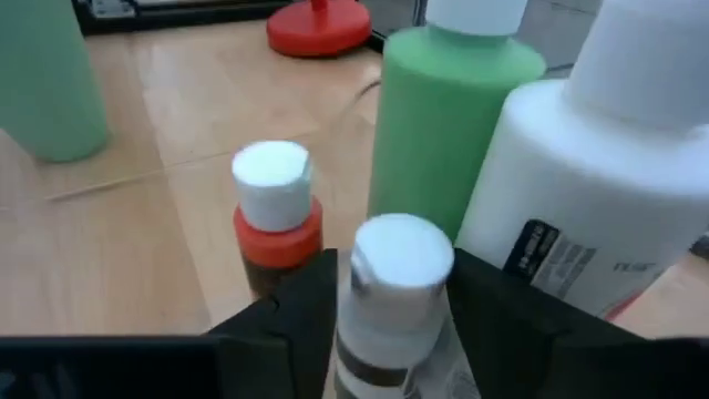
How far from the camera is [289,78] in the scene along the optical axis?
1.427 feet

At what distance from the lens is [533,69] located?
0.322 ft

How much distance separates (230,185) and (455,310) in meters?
0.225

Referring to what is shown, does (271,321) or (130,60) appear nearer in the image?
(271,321)

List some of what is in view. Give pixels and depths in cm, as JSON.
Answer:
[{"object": "tall white bottle", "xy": [604, 182], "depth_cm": 6.7}, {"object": "small white-capped paint bottle", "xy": [400, 266], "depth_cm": 9.3}, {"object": "tall green bottle", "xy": [445, 122], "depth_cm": 10.1}, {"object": "small orange-red bottle", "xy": [275, 216], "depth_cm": 11.4}]

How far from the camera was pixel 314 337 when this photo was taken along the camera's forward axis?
0.074m

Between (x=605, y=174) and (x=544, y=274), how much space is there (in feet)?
0.090

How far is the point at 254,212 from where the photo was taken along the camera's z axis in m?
0.114

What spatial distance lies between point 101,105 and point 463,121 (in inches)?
11.82

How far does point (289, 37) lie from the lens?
18.10 inches

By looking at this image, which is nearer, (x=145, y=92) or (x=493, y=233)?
(x=493, y=233)

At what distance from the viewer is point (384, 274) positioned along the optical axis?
0.091 metres

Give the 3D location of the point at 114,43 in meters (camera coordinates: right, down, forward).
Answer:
(-0.341, -0.222, 0.501)

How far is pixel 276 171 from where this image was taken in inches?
4.38

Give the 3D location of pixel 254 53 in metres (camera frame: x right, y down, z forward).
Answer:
(-0.141, -0.204, 0.493)

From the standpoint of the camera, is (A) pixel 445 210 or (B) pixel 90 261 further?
(B) pixel 90 261

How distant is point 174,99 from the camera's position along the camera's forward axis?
382 millimetres

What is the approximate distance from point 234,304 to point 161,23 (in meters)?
0.526
